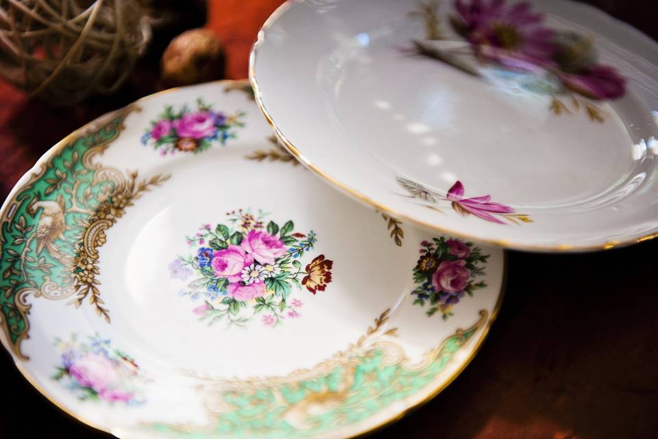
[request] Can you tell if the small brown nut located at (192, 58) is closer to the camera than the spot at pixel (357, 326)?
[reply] No
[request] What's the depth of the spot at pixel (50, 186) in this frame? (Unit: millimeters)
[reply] 356 mm
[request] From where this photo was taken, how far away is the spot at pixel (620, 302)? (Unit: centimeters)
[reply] 34.4 cm
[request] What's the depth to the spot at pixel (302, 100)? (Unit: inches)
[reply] 13.8 in
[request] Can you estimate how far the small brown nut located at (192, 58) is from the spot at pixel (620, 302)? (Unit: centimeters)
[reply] 22.5 cm
